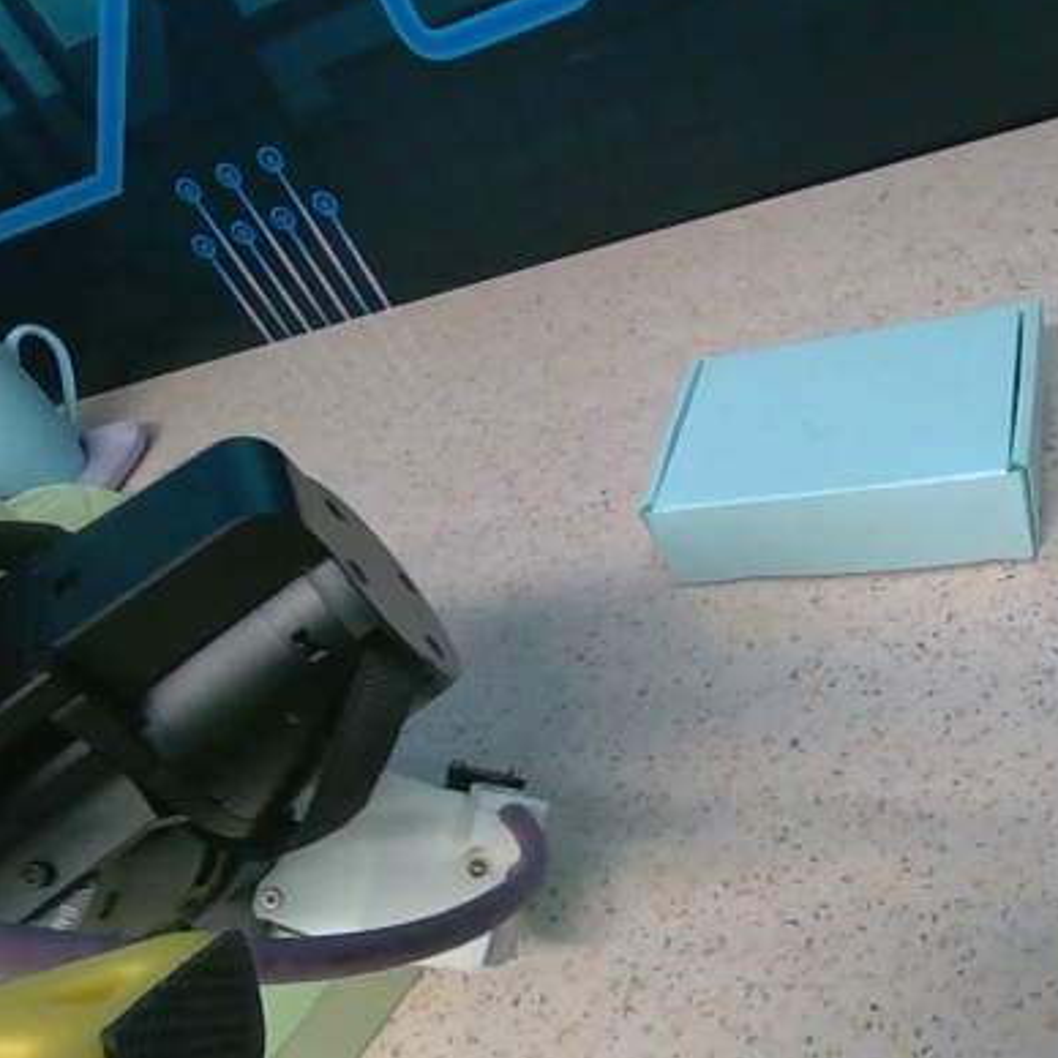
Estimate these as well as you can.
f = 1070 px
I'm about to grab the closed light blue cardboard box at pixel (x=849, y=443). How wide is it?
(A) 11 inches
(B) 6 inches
B
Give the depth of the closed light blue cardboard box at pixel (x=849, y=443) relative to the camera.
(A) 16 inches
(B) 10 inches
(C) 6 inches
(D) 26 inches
A
